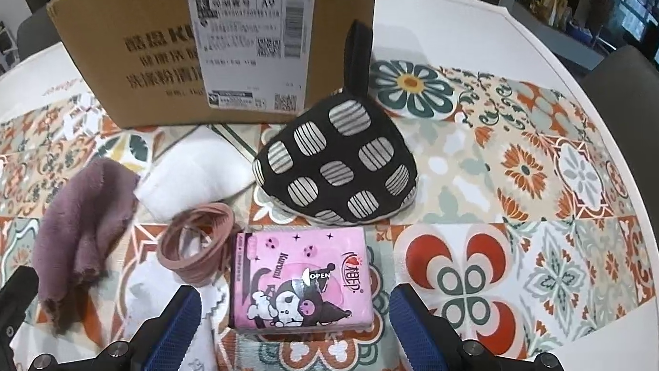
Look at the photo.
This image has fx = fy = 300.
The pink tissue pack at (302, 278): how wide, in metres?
To grasp the pink tissue pack at (302, 278), the gripper must open about 0.067 metres.
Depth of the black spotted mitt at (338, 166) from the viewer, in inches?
Seen from the camera, the black spotted mitt at (338, 166) lies at a depth of 5.9 inches.
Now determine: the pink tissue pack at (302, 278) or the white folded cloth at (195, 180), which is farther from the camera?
Between the pink tissue pack at (302, 278) and the white folded cloth at (195, 180), the one lying at greater depth is the white folded cloth.
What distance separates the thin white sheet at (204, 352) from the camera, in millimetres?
The depth of the thin white sheet at (204, 352) is 146 millimetres.
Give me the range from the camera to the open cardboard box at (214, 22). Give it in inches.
The camera is separated from the open cardboard box at (214, 22) by 5.8 inches.
